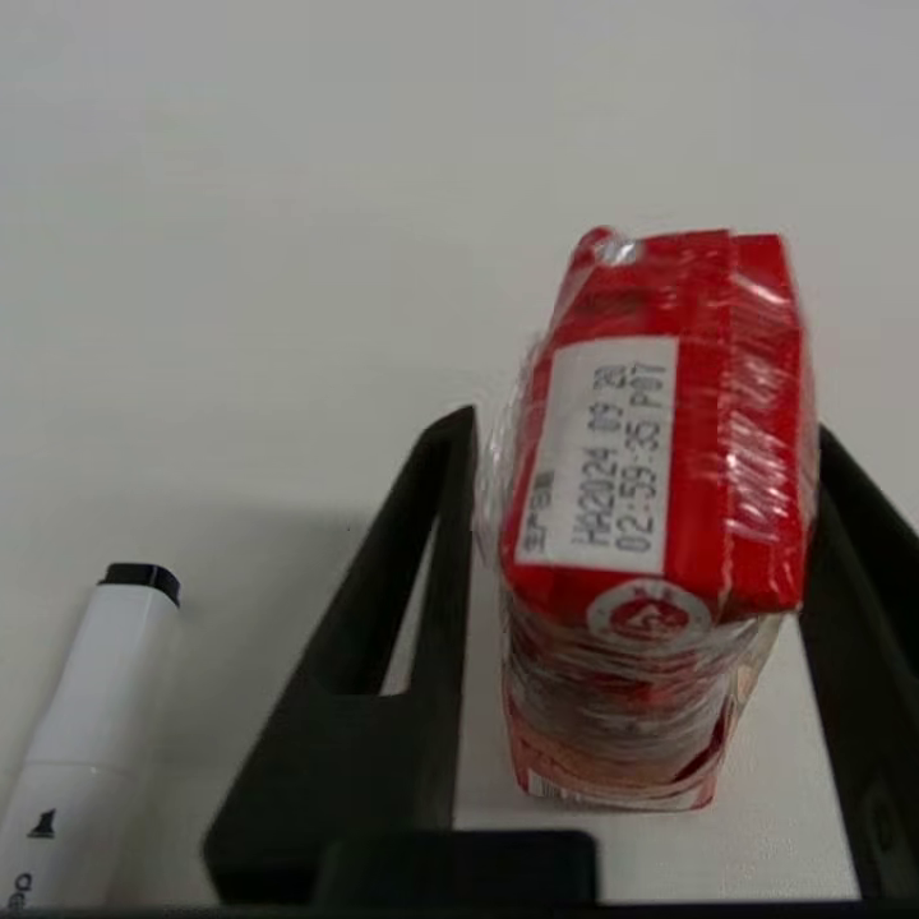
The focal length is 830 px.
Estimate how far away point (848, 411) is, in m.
0.191
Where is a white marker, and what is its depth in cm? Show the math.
Position in the image: (77, 753)
Endpoints: (37, 724), (151, 765)
Size in pixels = sqrt((151 - 37)**2 + (765 - 724)**2) = 121 px
Physical size ~ 1.9 cm
Depth = focal length * physical size / size in pixels = 830 * 1.9 / 121 = 13.0 cm
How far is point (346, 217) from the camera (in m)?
0.223
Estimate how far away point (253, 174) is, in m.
0.232
